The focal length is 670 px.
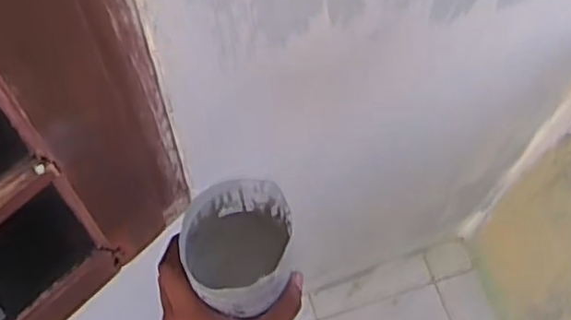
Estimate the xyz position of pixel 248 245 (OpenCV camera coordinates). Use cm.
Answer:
(-3.2, 7.4, 57.8)

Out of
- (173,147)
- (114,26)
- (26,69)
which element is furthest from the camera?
(173,147)

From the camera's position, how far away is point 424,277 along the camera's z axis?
1.647 m

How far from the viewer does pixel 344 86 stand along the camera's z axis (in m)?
0.764

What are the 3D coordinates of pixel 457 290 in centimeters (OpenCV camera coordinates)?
(42.3, 32.1, 164.9)

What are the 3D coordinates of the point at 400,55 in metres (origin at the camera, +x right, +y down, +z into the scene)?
(0.129, -0.117, 0.753)

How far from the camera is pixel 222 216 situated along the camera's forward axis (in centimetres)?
56.3

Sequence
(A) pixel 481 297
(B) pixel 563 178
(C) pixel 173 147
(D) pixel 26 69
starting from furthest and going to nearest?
(A) pixel 481 297, (B) pixel 563 178, (C) pixel 173 147, (D) pixel 26 69

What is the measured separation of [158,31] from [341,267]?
118.1 cm

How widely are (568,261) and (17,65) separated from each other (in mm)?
1098

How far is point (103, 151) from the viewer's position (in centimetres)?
52.8

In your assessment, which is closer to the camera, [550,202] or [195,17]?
[195,17]

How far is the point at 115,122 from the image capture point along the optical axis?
52.1 cm

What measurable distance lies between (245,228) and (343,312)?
3.592 ft

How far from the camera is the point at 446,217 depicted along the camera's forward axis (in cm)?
158.7

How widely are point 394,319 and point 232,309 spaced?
1.201 m

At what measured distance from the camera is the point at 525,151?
4.040 feet

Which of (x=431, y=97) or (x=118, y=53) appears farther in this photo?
(x=431, y=97)

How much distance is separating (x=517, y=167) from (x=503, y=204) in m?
0.120

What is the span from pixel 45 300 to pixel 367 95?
423mm

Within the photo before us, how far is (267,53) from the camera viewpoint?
0.646 meters

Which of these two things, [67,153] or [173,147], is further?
[173,147]

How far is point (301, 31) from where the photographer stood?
633mm
